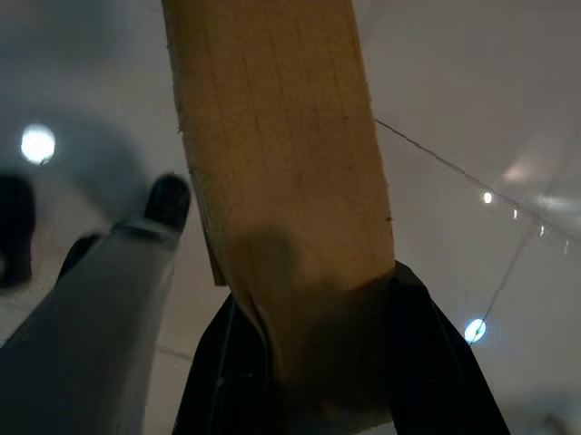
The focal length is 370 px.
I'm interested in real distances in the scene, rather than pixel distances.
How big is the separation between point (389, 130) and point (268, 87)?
698 mm

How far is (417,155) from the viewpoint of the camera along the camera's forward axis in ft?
2.476

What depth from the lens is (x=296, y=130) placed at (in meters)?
0.081

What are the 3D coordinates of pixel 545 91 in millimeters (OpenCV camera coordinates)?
(603, -287, 861)

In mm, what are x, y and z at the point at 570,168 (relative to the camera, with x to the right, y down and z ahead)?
(673, -106, 874)

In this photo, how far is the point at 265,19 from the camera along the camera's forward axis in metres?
0.079

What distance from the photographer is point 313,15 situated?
81mm

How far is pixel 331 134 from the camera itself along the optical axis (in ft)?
0.271

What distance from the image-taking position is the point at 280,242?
0.077 meters

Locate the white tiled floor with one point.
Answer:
(472, 82)

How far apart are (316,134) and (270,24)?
2.6 cm

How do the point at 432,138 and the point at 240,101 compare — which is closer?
the point at 240,101

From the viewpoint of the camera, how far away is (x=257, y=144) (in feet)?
0.259

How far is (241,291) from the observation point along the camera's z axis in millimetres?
74

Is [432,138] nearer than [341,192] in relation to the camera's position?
No

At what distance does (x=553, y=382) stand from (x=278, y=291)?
113.6cm

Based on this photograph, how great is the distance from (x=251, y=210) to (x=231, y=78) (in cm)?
2.8

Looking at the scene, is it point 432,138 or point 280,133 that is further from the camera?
point 432,138
